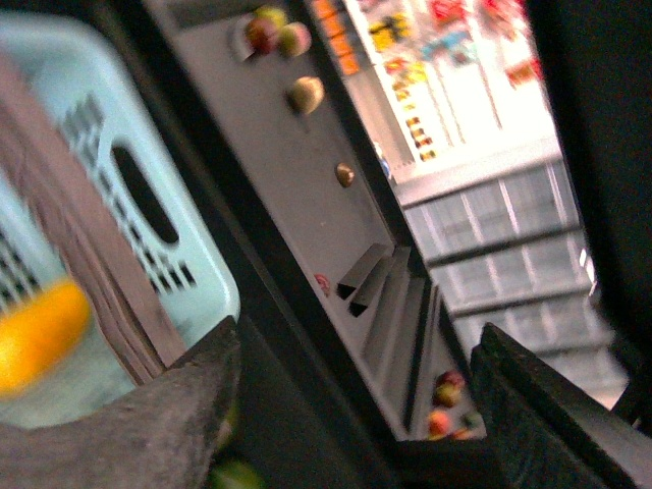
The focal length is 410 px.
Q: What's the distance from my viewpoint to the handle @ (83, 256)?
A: Approximately 0.164 m
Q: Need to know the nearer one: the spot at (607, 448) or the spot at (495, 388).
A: The spot at (607, 448)
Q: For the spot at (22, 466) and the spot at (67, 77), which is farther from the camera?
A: The spot at (67, 77)
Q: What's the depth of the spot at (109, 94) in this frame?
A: Approximately 0.315 m
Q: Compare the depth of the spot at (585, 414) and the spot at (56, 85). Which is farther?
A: The spot at (56, 85)
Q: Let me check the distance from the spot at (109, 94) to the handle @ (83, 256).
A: Approximately 0.208 m
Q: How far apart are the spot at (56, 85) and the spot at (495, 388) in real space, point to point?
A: Approximately 0.380 m
